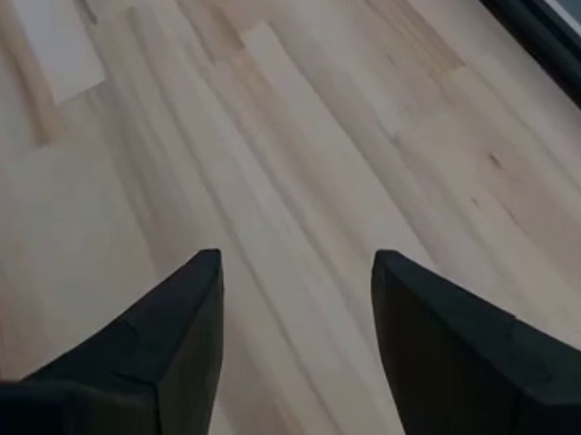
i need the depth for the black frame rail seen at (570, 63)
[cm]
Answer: 33.3 centimetres.
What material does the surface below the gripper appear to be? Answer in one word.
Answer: Wood
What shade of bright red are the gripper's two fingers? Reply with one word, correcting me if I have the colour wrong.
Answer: Black
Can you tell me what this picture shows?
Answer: Two dark gripper fingers reach over a bare, pale wood-grain surface, with a black edge of something in the top right corner.
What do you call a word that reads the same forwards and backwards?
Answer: A word that reads the same in both directions is called a palindrome.
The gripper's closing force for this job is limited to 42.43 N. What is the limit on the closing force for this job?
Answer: The closing force is limited to 42.43 N.
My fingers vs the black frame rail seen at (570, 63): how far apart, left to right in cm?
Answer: Right by 19.6 centimetres.
